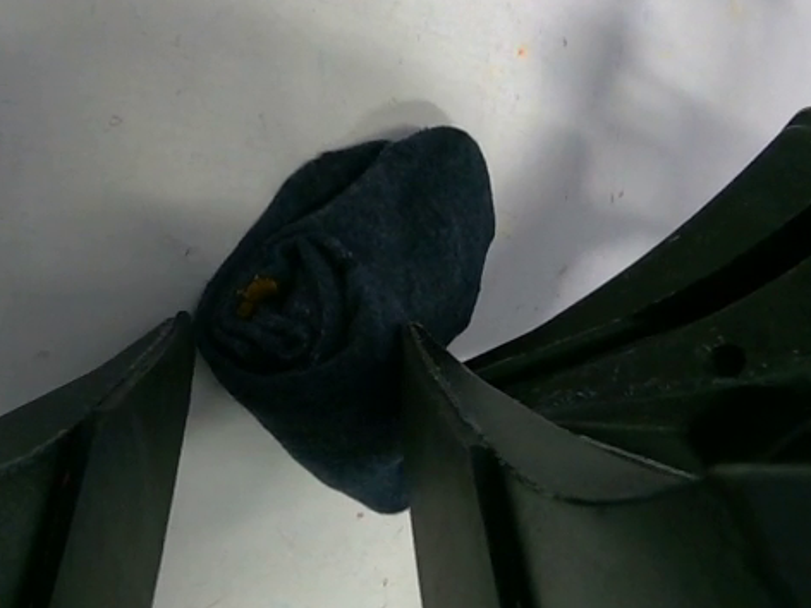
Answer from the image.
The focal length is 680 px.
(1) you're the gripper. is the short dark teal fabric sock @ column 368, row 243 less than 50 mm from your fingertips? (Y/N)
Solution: Y
